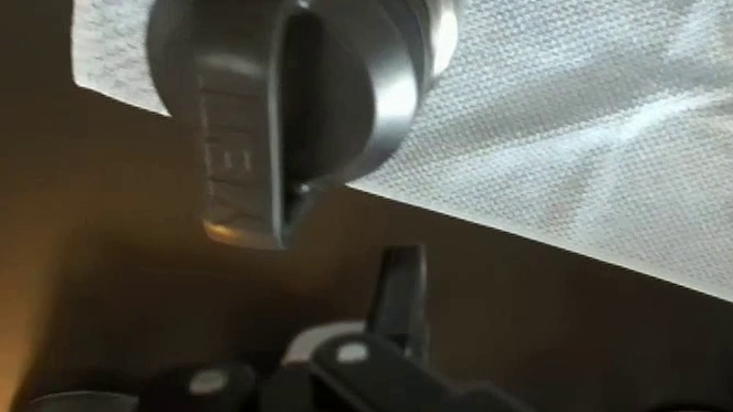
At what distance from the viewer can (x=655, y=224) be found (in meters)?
0.498

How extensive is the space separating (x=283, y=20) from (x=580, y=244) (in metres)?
0.371

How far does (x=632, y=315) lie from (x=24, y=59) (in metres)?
0.422

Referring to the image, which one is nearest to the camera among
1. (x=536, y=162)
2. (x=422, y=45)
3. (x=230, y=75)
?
(x=230, y=75)

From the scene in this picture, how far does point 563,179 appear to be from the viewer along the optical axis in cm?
49.4

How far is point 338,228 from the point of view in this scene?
55.2 centimetres

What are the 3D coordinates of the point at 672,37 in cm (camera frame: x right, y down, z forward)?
(17.0, -9.5, 43.1)

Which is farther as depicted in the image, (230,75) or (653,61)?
(653,61)

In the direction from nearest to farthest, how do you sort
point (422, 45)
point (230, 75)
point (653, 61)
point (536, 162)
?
point (230, 75) → point (422, 45) → point (653, 61) → point (536, 162)

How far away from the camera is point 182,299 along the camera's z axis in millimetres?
618

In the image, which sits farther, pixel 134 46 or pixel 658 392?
pixel 658 392

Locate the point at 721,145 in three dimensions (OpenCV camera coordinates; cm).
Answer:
(21.2, -3.7, 46.0)

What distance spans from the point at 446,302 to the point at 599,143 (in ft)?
0.539

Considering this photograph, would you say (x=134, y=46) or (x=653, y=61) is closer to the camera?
(x=653, y=61)

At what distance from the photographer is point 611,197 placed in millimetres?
494

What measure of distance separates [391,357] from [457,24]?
0.171 m

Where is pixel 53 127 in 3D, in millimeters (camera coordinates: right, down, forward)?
(-196, -50, 558)

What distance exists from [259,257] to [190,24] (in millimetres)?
396

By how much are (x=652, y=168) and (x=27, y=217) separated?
42.5 centimetres

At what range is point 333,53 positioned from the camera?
0.208 meters

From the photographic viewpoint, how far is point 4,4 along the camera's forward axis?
0.515 meters

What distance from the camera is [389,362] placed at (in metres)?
0.116

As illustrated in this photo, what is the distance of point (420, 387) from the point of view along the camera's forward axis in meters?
0.108
